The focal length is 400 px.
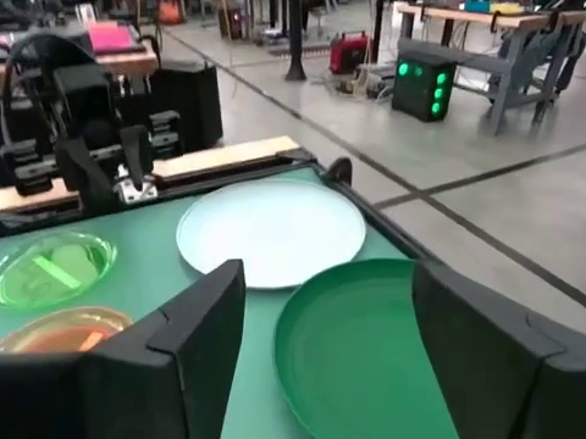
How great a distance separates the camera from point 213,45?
5241 millimetres

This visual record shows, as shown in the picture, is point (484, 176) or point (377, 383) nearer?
point (377, 383)

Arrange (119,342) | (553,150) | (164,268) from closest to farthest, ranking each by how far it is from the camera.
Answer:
(119,342), (164,268), (553,150)

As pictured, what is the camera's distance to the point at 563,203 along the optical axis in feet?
7.156

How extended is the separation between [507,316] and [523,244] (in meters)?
2.084

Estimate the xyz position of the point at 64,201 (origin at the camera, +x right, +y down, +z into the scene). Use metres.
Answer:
(-0.367, -0.028, 0.630)

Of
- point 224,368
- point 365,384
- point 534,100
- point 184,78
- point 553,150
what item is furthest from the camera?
point 534,100

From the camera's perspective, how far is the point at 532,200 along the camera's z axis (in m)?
2.196

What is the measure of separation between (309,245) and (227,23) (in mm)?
5290

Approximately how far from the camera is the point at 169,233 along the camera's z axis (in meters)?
0.578

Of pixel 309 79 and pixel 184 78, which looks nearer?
pixel 184 78

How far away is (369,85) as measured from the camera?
3.696 meters

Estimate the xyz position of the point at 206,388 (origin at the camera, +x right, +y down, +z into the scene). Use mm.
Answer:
(-16, 32, 74)

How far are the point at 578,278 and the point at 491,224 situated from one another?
44.6 centimetres

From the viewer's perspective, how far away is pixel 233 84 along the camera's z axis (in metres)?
3.977

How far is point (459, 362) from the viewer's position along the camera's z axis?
83mm

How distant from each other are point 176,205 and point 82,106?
9.84 inches

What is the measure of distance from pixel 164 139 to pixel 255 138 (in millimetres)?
2488

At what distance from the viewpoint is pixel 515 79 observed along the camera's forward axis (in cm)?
291.9

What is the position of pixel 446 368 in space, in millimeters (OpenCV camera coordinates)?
(34, 33, 88)

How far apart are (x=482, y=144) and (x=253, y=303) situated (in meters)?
2.827

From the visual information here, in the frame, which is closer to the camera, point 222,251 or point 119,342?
point 119,342

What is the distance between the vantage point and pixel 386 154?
271.3 centimetres
